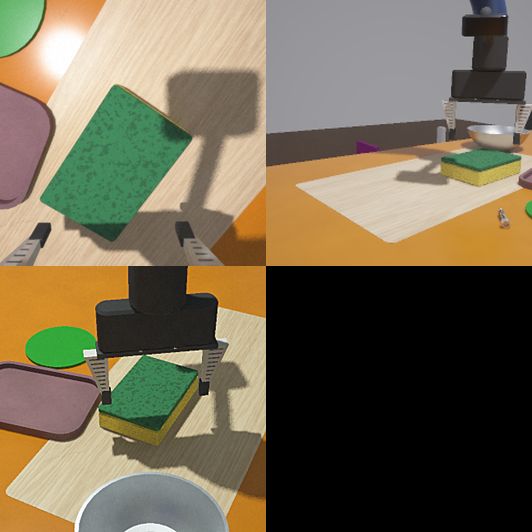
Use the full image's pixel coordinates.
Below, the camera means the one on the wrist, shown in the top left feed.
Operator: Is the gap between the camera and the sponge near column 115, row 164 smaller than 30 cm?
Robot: Yes
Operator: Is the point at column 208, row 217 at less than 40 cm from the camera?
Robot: Yes
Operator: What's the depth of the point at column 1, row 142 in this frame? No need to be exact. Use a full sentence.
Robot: Looking through the camera, the point at column 1, row 142 is about 20 cm away.
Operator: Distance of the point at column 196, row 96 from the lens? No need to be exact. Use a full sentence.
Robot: The distance from the camera to the point at column 196, row 96 comes out to 20 cm.
